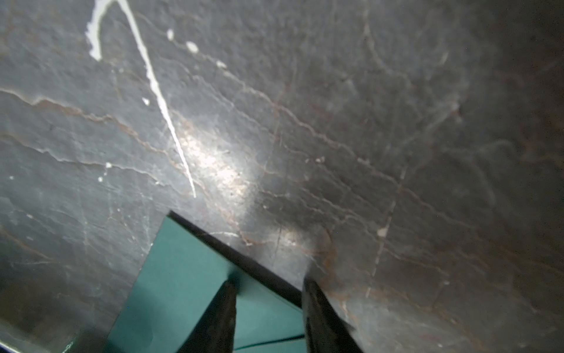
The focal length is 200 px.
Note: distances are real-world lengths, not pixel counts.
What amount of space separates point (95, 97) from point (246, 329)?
124 mm

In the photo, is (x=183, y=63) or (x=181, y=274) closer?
(x=183, y=63)

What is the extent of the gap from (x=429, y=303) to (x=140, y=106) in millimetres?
134

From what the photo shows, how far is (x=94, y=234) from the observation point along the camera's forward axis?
100 mm

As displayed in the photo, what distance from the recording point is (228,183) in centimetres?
7.5

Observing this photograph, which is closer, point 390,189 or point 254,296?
point 390,189

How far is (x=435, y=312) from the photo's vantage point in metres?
0.085

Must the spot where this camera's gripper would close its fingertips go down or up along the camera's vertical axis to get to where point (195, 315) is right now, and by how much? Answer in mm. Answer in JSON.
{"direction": "down", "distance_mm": 25}

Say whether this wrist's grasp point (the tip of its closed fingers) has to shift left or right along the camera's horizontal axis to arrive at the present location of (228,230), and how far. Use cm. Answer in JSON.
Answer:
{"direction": "left", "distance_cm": 1.9}

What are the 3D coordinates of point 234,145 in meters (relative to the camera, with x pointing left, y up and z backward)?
(0.013, 0.010, -0.068)

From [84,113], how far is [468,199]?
13.5 centimetres

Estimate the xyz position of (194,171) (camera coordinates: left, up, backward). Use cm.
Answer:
(2.9, 0.2, -7.5)

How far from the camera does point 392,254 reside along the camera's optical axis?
7.6 cm

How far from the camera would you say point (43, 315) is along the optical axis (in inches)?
5.91

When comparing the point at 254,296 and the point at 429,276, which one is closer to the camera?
the point at 429,276

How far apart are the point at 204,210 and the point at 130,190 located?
3.3 cm

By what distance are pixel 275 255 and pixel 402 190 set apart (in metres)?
0.054

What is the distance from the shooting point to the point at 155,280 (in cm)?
10.8

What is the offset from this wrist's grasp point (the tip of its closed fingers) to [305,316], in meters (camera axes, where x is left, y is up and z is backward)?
(-0.014, -0.008, 0.007)

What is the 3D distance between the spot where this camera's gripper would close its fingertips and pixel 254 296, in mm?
11

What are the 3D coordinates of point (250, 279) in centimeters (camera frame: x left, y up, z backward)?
(1.0, -4.5, -9.4)

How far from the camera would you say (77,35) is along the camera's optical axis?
6.1cm

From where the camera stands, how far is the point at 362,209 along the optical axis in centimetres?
7.0

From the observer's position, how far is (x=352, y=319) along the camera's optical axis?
9.6cm

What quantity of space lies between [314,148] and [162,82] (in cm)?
5.2
